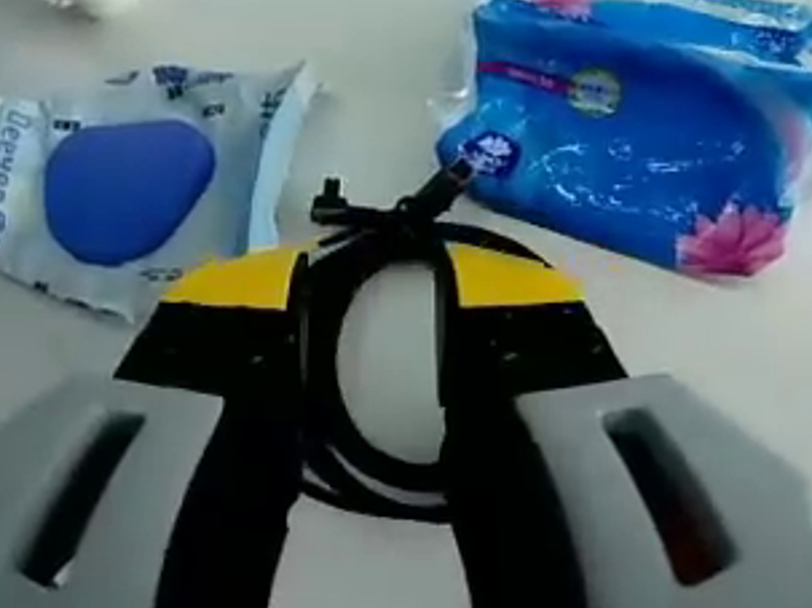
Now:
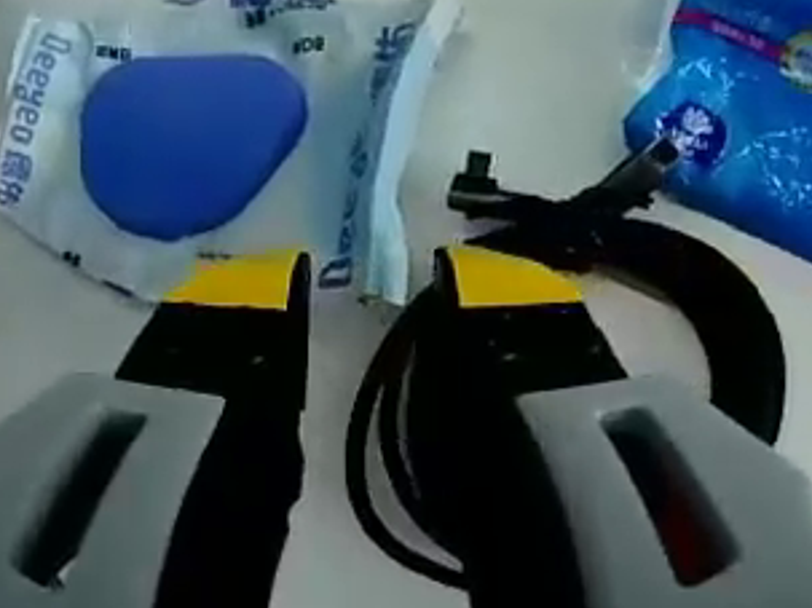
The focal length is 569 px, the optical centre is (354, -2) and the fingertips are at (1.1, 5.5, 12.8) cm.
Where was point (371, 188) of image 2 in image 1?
[250, 212]
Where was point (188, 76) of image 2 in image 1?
[124, 139]
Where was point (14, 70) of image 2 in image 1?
out of view
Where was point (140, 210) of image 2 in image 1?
[91, 244]
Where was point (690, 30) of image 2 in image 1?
[489, 77]
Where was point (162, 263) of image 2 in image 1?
[111, 283]
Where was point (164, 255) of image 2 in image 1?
[112, 277]
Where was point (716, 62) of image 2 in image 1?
[514, 99]
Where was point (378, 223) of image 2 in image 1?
[254, 237]
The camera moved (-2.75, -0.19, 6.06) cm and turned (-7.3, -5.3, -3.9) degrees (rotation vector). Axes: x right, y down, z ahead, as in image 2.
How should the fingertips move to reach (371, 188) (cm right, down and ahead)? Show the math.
Same point in image 1: (250, 212)
Lens distortion: too large to triangulate
Depth by eye: about 13.7 cm
Right of the camera: about 0.4 cm
Down from the camera: about 4.8 cm
Offset = (right, down, depth) - fingertips = (0.4, 4.8, 13.7) - (1.1, 5.5, 12.8) = (-0.7, -0.7, 0.9) cm
Would the fingertips close on that exact spot? maybe
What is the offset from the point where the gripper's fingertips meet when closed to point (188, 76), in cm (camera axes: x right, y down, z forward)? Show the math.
Same point in image 1: (124, 139)
Lens distortion: too large to triangulate
Depth by eye: about 21.4 cm
Right of the camera: about -6.5 cm
Down from the camera: about 3.1 cm
Offset = (right, down, depth) - fingertips = (-6.5, 3.1, 21.4) - (1.1, 5.5, 12.8) = (-7.6, -2.4, 8.6) cm
Would the fingertips close on that exact spot? no
